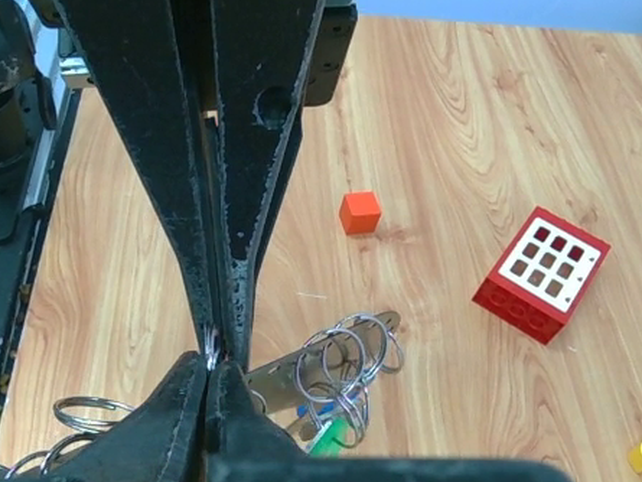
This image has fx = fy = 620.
In camera coordinates, the red toy brick located at (x=540, y=277) has a depth of 0.459 m.
For the red toy brick located at (x=540, y=277), the width is 0.062 m.
Straight-line distance, the small orange block located at (x=361, y=208) to the red toy brick located at (x=540, y=277): 0.144 m.
The z-distance from the camera to the small orange block located at (x=361, y=208) is 0.500 m.
